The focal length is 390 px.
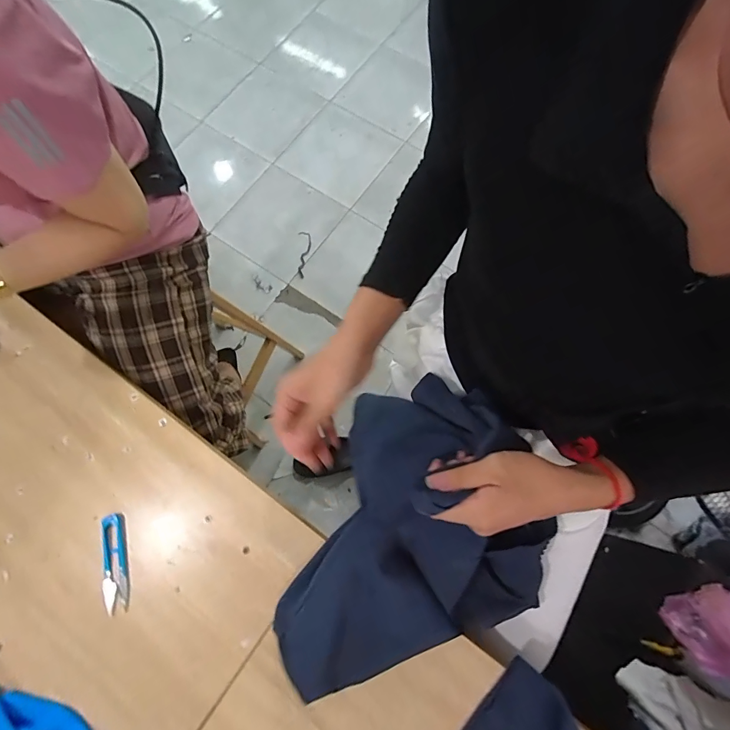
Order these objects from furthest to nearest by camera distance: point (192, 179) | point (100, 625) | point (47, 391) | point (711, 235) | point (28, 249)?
point (192, 179) → point (47, 391) → point (100, 625) → point (28, 249) → point (711, 235)

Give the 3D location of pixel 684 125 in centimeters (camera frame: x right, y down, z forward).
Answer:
(13.8, -10.3, 16.9)

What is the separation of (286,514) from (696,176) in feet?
1.722

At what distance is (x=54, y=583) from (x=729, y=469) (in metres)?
0.784

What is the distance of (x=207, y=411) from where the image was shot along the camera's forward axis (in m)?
0.670

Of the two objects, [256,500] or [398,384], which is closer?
[256,500]

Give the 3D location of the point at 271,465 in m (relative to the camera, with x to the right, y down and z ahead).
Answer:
(-0.321, 0.347, 1.351)

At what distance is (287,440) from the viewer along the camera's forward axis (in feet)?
1.420

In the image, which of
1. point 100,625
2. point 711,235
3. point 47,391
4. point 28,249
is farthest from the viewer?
point 47,391

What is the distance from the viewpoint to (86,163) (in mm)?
405

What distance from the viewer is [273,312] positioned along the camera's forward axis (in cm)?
150.1

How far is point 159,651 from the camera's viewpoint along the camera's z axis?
0.493 meters

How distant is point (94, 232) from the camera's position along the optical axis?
0.467 metres

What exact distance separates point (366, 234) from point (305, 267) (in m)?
0.275

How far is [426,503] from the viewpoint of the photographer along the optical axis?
1.203 ft

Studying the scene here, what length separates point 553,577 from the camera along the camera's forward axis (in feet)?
1.768

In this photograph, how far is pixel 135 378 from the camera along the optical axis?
613 mm

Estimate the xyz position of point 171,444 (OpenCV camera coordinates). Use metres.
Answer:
(-0.279, 0.115, 0.567)

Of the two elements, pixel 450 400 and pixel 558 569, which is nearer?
pixel 450 400

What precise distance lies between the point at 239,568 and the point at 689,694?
898mm

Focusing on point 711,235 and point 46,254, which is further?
point 46,254

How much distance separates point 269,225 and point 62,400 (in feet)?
3.914

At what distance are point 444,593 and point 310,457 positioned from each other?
238 millimetres
